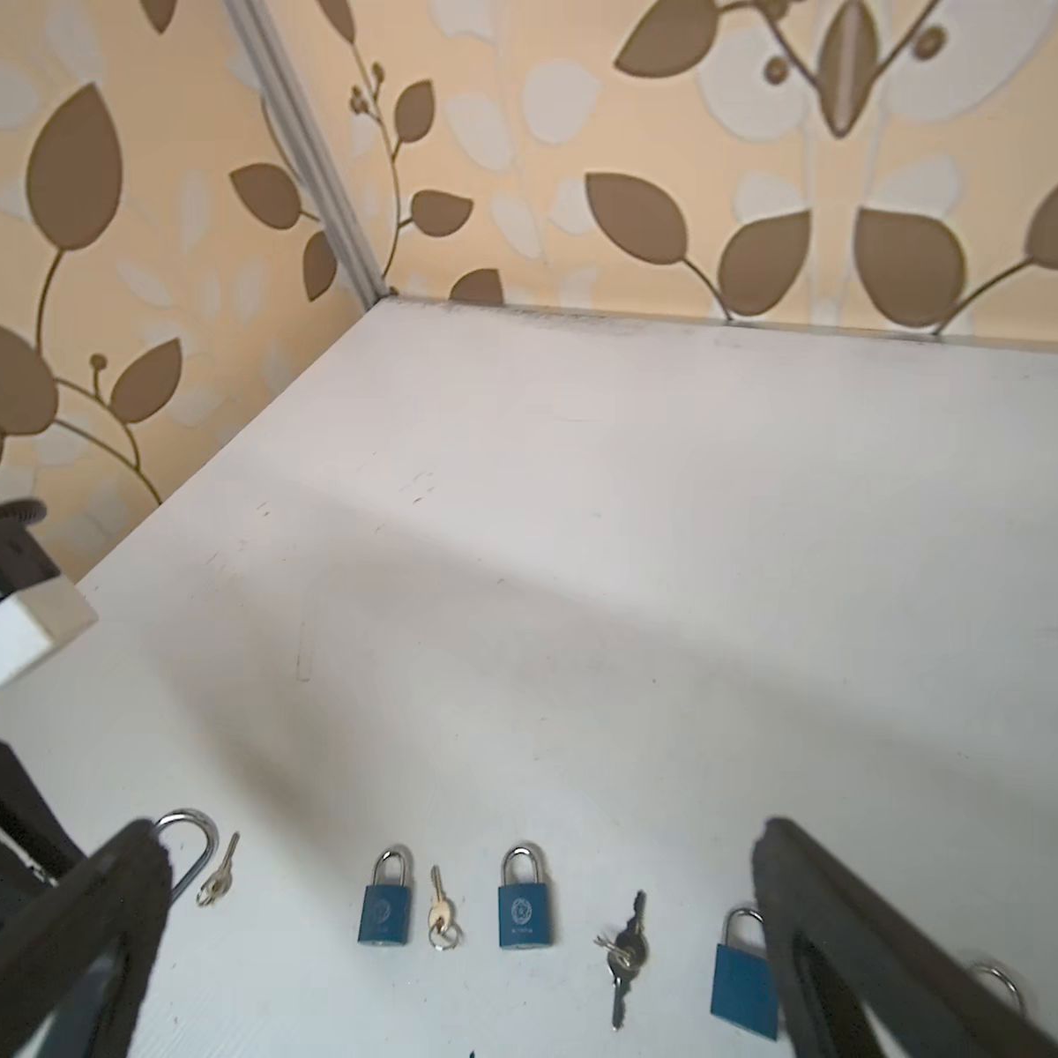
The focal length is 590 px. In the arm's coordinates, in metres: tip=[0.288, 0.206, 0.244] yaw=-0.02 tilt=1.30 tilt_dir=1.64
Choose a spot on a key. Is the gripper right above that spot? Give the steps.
Key: at (220, 879)
Going straight down, the gripper lands at: (633, 1056)
Error right in the image ≈ -0.230 m
Error up in the image ≈ 0.087 m
Image right, in the arm's axes = (cos(yaw), sin(yaw)) = (cos(-0.02), sin(-0.02)) = (1.000, -0.020)
Image up, in the arm's axes = (-sin(yaw), cos(yaw)) = (0.020, 1.000)
Move = error right * image right + error up * image up = -0.230 * (1.000, -0.020) + 0.087 * (0.020, 1.000) = (-0.228, 0.092) m
Goal = tip + move = (0.288, 0.206) + (-0.228, 0.092) = (0.060, 0.298) m
Distance to move = sqrt((-0.228)^2 + 0.092^2) = 0.246 m
Lined up (within 0.02 m)? 0.246 >= 0.02, so no
